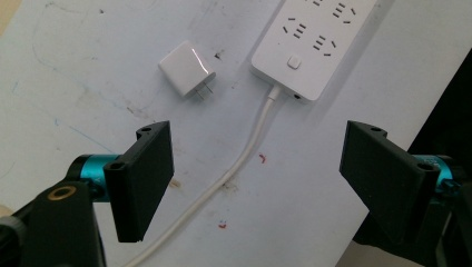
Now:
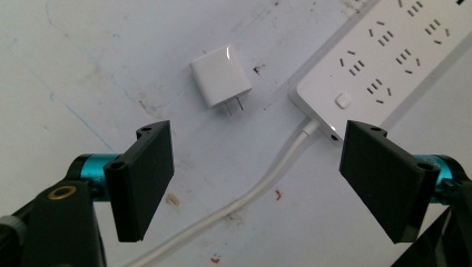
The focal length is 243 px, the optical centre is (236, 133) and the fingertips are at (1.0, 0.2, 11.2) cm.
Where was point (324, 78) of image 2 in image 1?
[273, 47]
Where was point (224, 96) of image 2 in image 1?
[193, 85]
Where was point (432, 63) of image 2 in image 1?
[367, 9]
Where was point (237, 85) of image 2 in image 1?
[202, 72]
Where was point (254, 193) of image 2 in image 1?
[241, 161]
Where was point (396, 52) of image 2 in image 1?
[332, 8]
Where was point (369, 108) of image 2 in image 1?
[318, 63]
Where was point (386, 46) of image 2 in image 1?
[321, 5]
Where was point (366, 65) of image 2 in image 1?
[307, 26]
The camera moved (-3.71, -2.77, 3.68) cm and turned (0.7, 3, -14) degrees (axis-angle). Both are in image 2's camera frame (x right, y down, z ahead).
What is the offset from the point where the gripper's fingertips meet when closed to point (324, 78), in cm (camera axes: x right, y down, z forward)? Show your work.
In image 1: (273, 47)
Lens distortion: small
Without the rotation = (273, 47) rotated by (-0.7, -3, 14) degrees = (279, 61)
Shift in x = 279 - 324 = -45 px
Pixels from centre = 279 - 236 = 43 px
Depth = (focal length * move right - pixels from centre * move ahead) / shift = (243 * (-3.71) - 43 * 3.68) / (-45) = (-901.53 - 158.24) / (-45) = -1059.77 / (-45) = 23.6 cm
Right of the camera = (x - centre x) * depth / focal length = (324 - 236) * 23.6 / 243 = 8.5 cm
Down from the camera = (y - centre y) * depth / focal length = (78 - 133) * 23.6 / 243 = -5.3 cm
Offset = (right, down, depth) - fingertips = (8.5, -5.3, 23.6) - (1.0, 0.2, 11.2) = (7.5, -5.5, 12.4) cm
If I closed now, would that point be between the fingertips? no
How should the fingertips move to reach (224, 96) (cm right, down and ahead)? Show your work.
In image 1: (193, 85)
Lens distortion: small
Without the rotation = (193, 85) rotated by (-0.7, -3, 14) degrees = (193, 77)
Shift in x = 193 - 224 = -31 px
Pixels from centre = 193 - 236 = -43 px
Depth = (focal length * move right - pixels from centre * move ahead) / shift = (243 * (-3.71) - (-43) * 3.68) / (-31) = (-901.53 - (-158.24)) / (-31) = -743.29 / (-31) = 24.0 cm
Right of the camera = (x - centre x) * depth / focal length = (224 - 236) * 24.0 / 243 = -1.2 cm
Down from the camera = (y - centre y) * depth / focal length = (96 - 133) * 24.0 / 243 = -3.7 cm
Offset = (right, down, depth) - fingertips = (-1.2, -3.7, 24.0) - (1.0, 0.2, 11.2) = (-2.2, -3.9, 12.8) cm
If I closed now, would that point be between the fingertips? no
